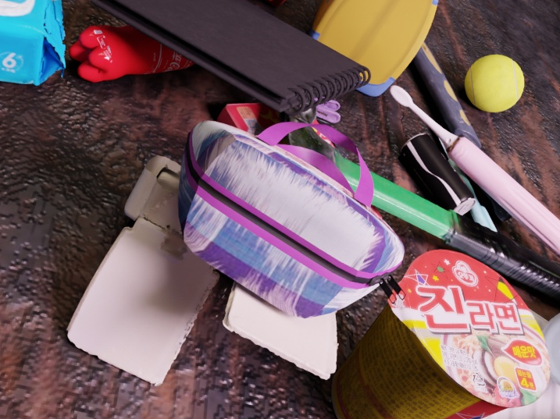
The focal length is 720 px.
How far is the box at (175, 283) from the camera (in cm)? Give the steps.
Edges: (107, 250), (336, 365)
True size across the view ~ 15.5 cm
Size in pixels = sqrt((336 - 107)**2 + (365 - 250)**2) = 256 px
Distance from the camera = focal length * true size / size in pixels = 720 * 15.5 / 256 = 43.6 cm
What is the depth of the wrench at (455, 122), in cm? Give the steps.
Edges: (419, 49), (504, 221)
True size across the view ~ 20.3 cm
Size in pixels = sqrt((504 - 419)**2 + (221 - 49)**2) = 192 px
Distance from the camera = focal length * true size / size in pixels = 720 * 20.3 / 192 = 76.1 cm
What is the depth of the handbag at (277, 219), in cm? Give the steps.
Edges: (182, 236), (398, 237)
True size across the view ~ 12.9 cm
Size in pixels = sqrt((398 - 182)**2 + (237 - 236)**2) = 216 px
Distance from the camera = focal length * true size / size in pixels = 720 * 12.9 / 216 = 43.0 cm
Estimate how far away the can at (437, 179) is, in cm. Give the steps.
Edges: (409, 139), (465, 214)
True size across the view ~ 8.7 cm
Size in pixels = sqrt((465 - 409)**2 + (214 - 139)**2) = 94 px
Distance from the camera = focal length * true size / size in pixels = 720 * 8.7 / 94 = 66.6 cm
